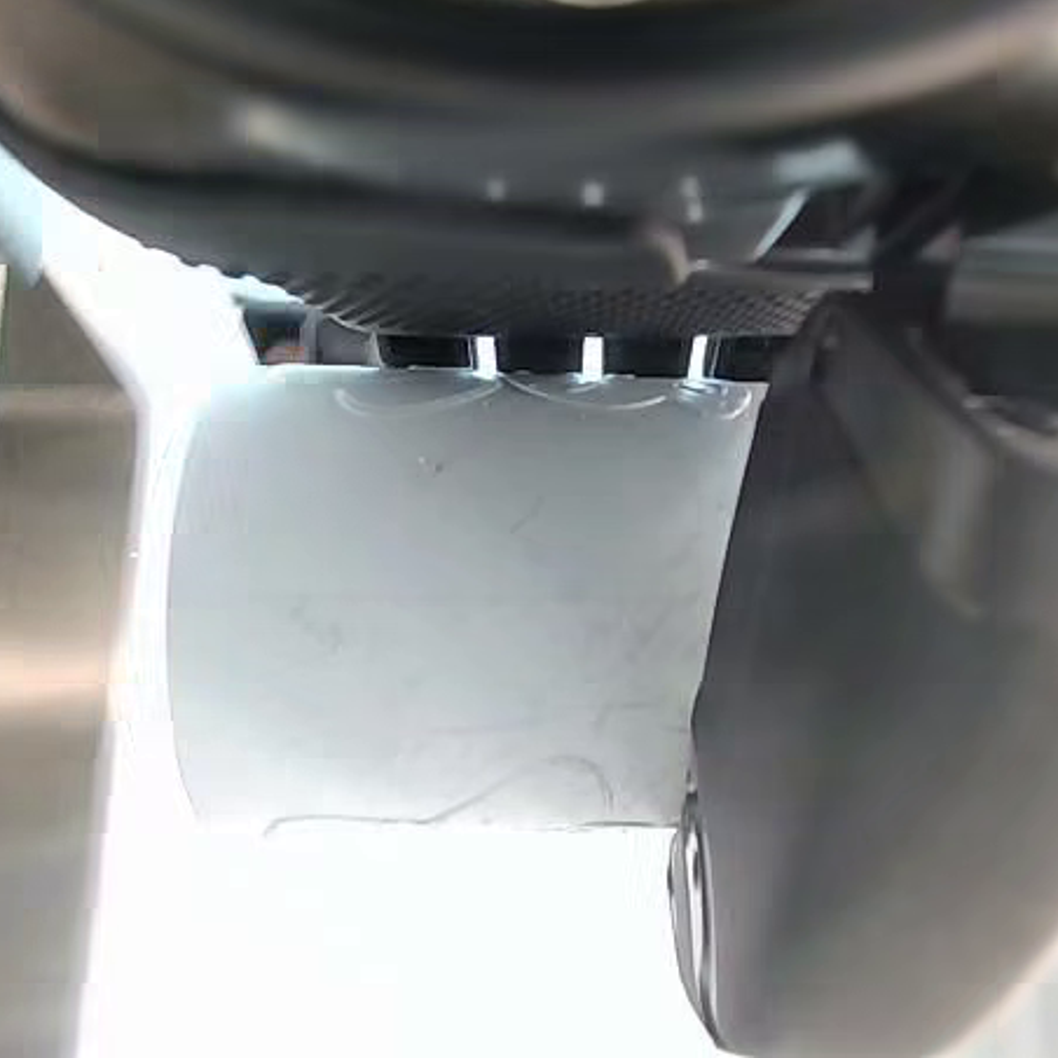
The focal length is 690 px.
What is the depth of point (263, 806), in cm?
7.8
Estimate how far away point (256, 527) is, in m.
0.08
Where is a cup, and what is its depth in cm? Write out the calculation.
Pixel: (443, 600)
Endpoints: (466, 371), (466, 825)
Apparent span = 825 - 371 = 454 px
Real span ≈ 5.4 cm
Depth = focal length * real span / apparent span = 690 * 5.4 / 454 = 8.2 cm
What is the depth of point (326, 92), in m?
0.04
